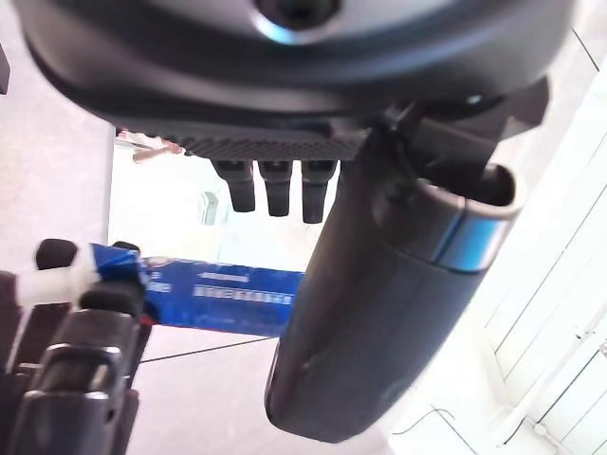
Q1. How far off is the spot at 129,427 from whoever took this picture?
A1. approximately 13.9 centimetres

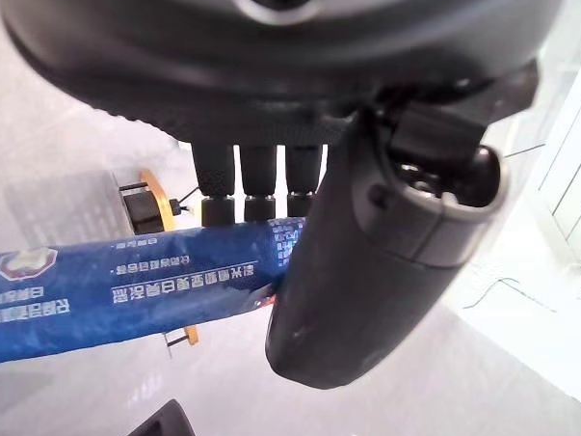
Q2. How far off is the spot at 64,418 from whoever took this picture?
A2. approximately 54.8 centimetres

